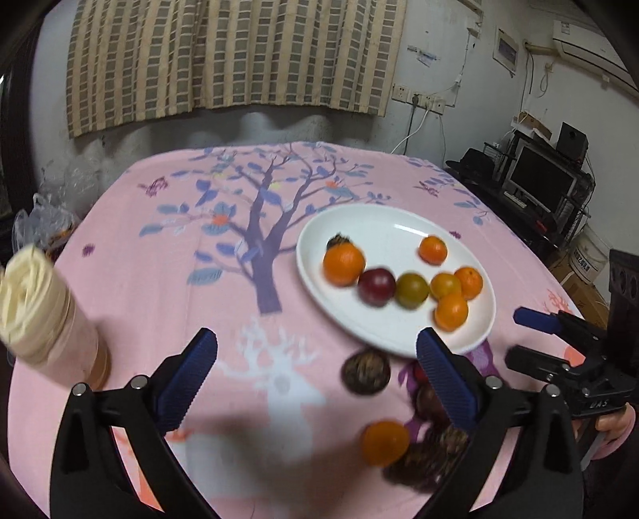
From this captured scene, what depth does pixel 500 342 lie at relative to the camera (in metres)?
0.23

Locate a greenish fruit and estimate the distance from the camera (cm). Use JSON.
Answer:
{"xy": [412, 290], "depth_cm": 23.8}

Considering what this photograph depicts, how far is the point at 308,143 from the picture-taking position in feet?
1.97

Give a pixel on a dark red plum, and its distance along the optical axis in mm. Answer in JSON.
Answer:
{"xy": [376, 287], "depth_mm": 231}

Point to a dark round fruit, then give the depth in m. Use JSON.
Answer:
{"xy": [365, 371], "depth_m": 0.185}

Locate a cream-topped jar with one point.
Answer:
(44,315)

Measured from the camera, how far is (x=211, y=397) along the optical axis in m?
0.17

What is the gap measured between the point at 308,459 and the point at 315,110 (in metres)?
1.13

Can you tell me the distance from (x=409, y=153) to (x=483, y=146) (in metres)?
0.58

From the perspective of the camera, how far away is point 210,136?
2.876 ft

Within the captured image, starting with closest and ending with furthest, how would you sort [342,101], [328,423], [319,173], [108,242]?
[328,423]
[108,242]
[319,173]
[342,101]

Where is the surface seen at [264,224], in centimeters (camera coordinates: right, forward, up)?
(-7.4, 34.2, 5.5)

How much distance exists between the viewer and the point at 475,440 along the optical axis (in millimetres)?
41

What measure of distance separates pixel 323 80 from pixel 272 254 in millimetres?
909

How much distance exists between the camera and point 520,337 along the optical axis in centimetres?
23.8

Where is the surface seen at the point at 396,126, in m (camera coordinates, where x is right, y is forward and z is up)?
(0.403, 1.048, 0.684)

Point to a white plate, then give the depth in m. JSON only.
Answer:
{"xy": [383, 223], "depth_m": 0.364}

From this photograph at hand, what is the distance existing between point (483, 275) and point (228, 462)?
35.6 cm

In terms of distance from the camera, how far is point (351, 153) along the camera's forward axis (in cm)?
63.2

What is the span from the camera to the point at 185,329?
205 mm

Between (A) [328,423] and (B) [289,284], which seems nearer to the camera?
(A) [328,423]

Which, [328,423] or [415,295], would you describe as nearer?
[328,423]
